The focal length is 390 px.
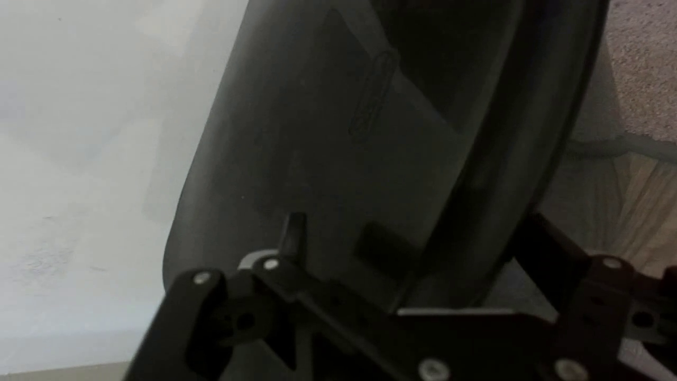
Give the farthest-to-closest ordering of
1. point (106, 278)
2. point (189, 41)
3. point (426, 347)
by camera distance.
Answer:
point (106, 278)
point (189, 41)
point (426, 347)

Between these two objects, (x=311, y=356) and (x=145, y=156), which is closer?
(x=311, y=356)

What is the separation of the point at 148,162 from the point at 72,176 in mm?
76

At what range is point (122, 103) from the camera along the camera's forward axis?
416 mm

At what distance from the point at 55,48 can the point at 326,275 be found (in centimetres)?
36.6

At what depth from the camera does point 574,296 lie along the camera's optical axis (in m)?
0.10

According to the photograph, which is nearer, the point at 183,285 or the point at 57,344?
the point at 183,285

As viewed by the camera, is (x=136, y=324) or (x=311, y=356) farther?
(x=136, y=324)

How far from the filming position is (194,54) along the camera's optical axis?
0.44m

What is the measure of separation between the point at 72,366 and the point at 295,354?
1.917 feet

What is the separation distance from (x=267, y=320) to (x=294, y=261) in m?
0.02

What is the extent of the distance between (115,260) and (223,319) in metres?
0.46

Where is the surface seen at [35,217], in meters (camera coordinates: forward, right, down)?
(0.416, -0.328, 0.028)

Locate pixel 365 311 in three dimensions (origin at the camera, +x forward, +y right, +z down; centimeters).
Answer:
(8.8, 0.5, 2.7)

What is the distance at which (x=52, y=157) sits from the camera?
1.307 ft

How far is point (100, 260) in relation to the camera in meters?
0.48

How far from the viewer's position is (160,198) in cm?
48.8

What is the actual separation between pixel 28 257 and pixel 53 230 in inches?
1.57

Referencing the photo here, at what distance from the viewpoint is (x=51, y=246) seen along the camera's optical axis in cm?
44.0

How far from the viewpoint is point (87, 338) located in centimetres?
51.8

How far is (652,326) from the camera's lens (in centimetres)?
11.4

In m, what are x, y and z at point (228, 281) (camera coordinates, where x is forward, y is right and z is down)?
(0.113, -0.033, 0.026)

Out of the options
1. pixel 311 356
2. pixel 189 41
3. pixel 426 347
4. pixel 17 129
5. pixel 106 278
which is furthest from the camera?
pixel 106 278
